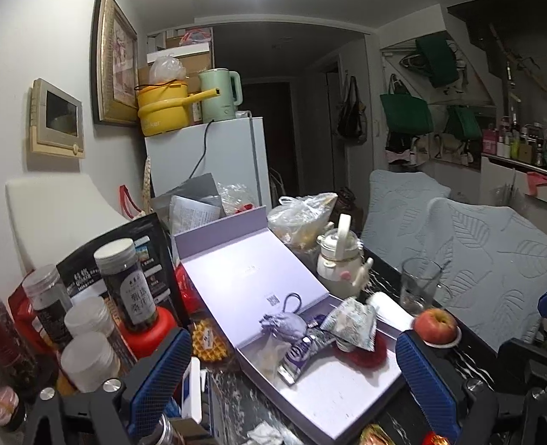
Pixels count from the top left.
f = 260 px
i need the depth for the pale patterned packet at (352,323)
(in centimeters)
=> 37.6 cm.
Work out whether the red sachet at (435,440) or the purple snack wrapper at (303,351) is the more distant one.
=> The purple snack wrapper.
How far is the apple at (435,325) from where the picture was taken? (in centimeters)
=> 33.7 cm.
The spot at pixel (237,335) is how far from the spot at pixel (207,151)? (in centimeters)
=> 83.5 cm.
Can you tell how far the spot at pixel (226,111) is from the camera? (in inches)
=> 41.3 in.
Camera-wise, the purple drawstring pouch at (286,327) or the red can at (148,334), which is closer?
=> The red can.
